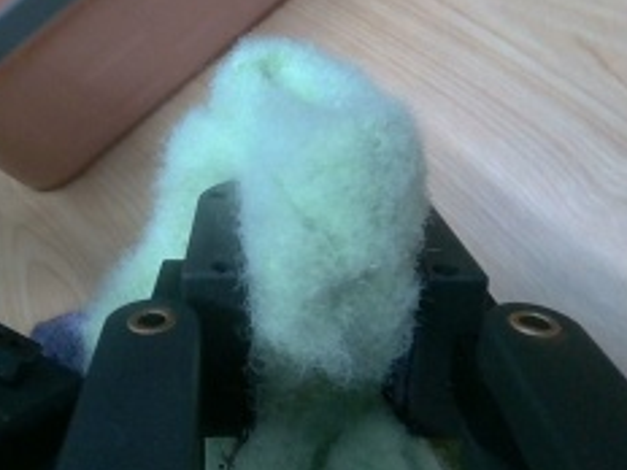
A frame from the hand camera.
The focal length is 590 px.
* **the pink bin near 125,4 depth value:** 0.240m.
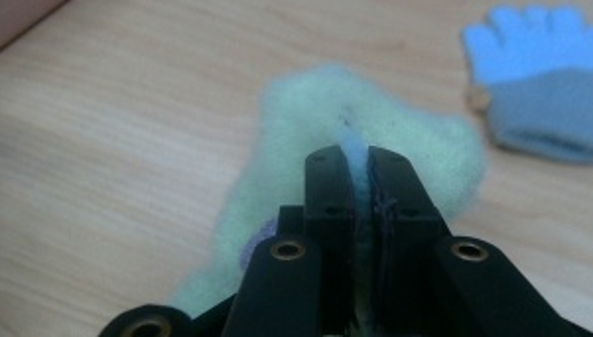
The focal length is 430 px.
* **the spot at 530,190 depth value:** 0.200m.
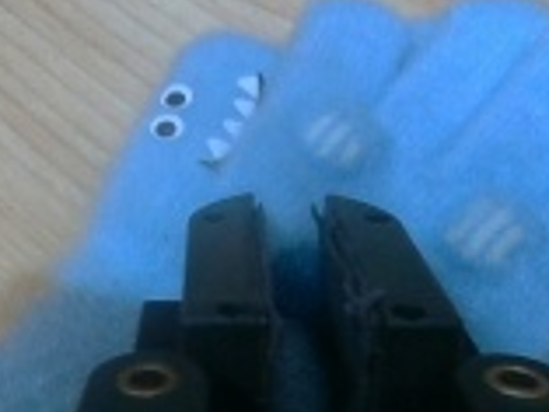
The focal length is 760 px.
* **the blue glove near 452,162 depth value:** 0.104m.
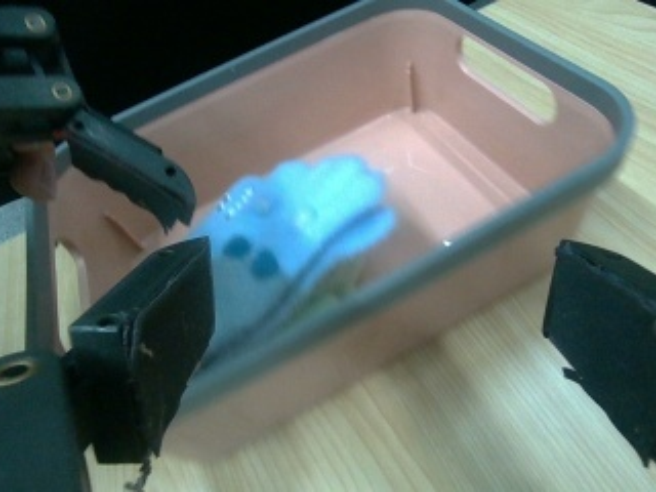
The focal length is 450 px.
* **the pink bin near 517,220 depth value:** 0.165m.
